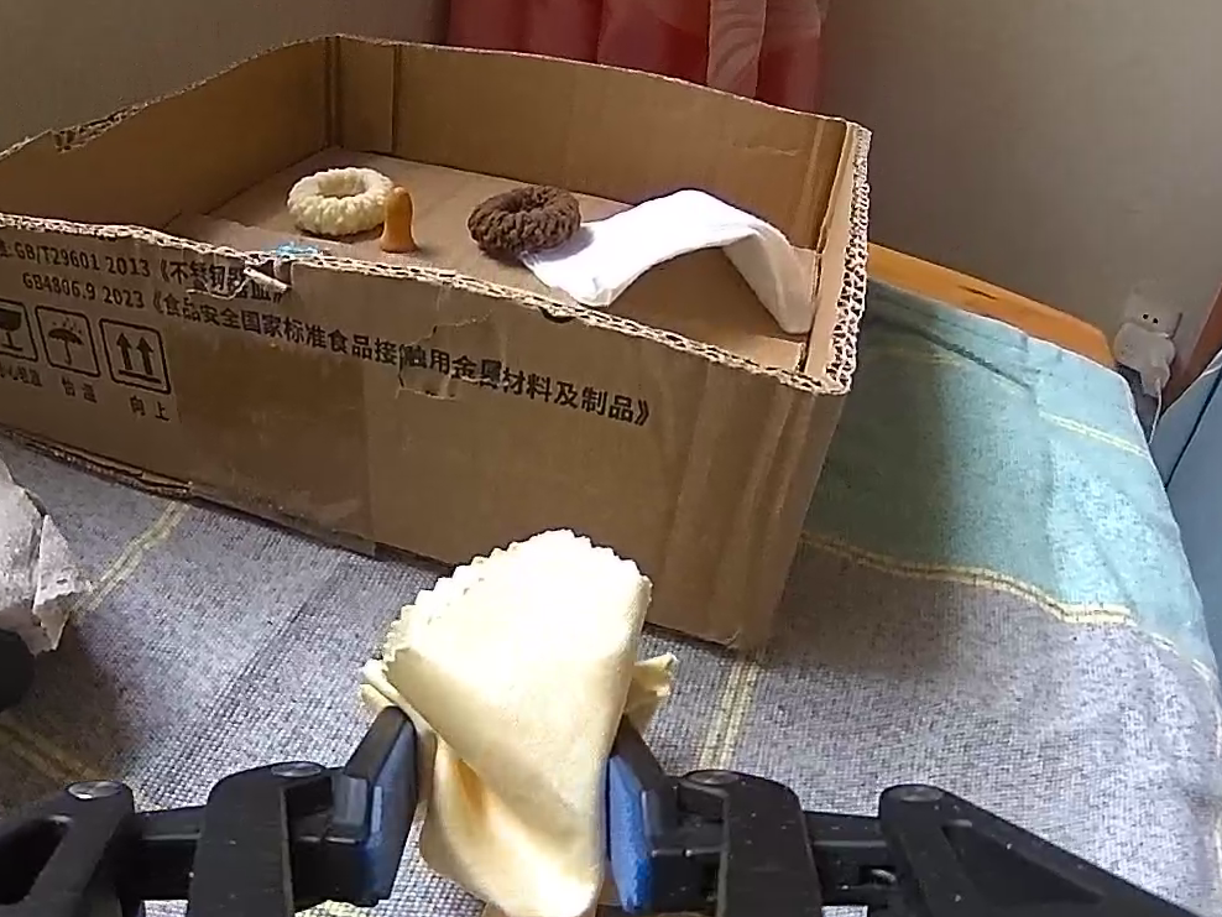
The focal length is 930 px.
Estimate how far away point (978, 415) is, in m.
0.313
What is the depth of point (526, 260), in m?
0.335
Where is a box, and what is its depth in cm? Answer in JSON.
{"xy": [136, 309], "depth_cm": 20.9}
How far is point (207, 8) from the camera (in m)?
0.526
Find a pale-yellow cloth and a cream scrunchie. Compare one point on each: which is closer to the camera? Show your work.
Pale-yellow cloth: at (513, 667), depth ≈ 13.2 cm
Cream scrunchie: at (335, 204), depth ≈ 33.7 cm
Compare the depths: 13.2 < 33.7
Closer to the camera: pale-yellow cloth
